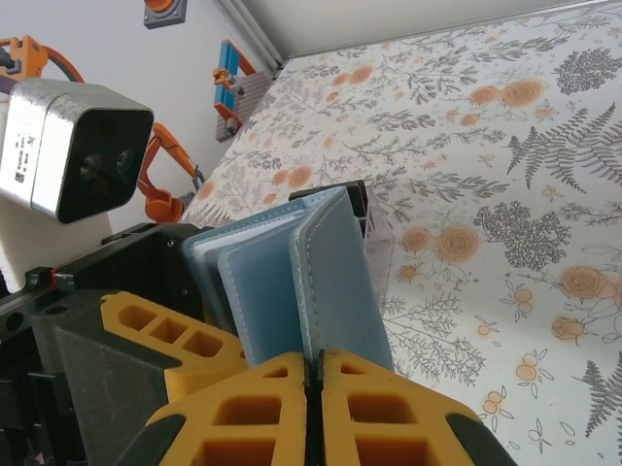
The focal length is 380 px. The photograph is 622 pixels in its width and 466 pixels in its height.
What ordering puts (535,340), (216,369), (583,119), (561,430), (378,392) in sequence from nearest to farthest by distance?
(378,392)
(216,369)
(561,430)
(535,340)
(583,119)

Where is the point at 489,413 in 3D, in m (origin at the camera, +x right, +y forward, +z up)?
(0.131, 0.281, -0.134)

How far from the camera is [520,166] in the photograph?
37.2cm

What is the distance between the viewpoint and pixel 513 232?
0.342m

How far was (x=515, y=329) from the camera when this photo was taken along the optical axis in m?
0.301

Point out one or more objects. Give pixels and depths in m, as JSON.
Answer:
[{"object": "card holder", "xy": [340, 281], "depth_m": 0.116}]

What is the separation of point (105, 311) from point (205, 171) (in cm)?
71.5

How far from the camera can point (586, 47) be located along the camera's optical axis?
40.2 cm

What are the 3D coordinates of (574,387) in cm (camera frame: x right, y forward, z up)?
(18.2, 26.2, -10.8)

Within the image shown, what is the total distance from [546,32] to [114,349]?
0.541 meters

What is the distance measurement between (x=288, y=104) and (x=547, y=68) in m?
0.410

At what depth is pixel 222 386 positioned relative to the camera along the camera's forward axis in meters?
0.073

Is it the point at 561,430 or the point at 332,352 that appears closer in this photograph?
the point at 332,352

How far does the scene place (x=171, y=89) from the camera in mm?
717

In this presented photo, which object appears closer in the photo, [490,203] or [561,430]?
[561,430]

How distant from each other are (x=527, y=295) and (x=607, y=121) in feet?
0.606

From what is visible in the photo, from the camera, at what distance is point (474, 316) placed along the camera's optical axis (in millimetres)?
324

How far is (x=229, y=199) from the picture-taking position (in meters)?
0.632
